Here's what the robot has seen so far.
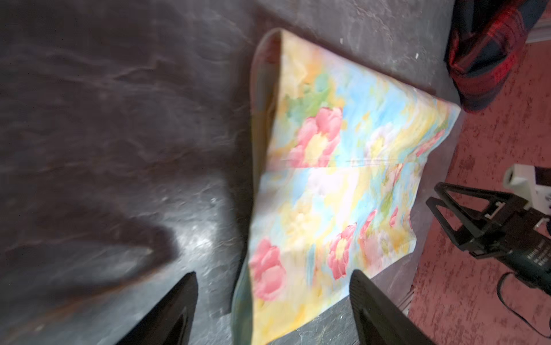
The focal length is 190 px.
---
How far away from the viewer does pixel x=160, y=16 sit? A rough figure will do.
Somewhere near 8 centimetres.
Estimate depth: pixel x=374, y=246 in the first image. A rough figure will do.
25 centimetres.
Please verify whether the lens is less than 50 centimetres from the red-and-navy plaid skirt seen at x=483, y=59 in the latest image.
Yes
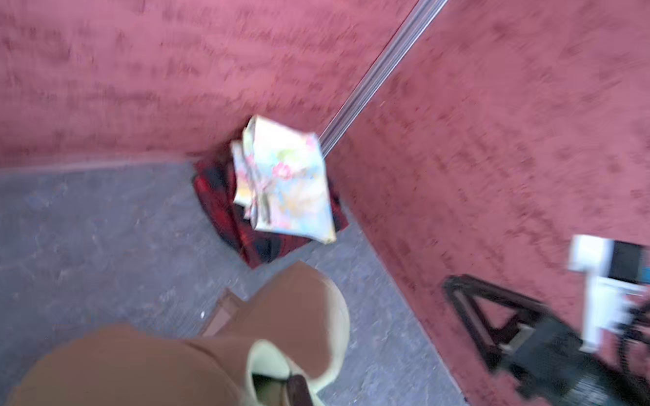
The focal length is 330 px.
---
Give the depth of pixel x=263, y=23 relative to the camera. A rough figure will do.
Approximately 51 centimetres.
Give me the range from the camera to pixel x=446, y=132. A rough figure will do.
I'd estimate 74 centimetres.
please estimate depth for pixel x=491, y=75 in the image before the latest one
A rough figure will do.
Pixel x=491, y=75 in the image before the latest one sits about 33 centimetres away.
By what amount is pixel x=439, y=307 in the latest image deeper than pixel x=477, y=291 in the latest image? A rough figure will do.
Just about 48 centimetres.
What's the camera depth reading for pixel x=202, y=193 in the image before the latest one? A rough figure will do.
Pixel x=202, y=193 in the image before the latest one sits about 11 centimetres away.
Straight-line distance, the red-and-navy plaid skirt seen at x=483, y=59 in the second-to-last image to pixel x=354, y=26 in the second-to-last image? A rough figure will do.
It comes to 30 centimetres.
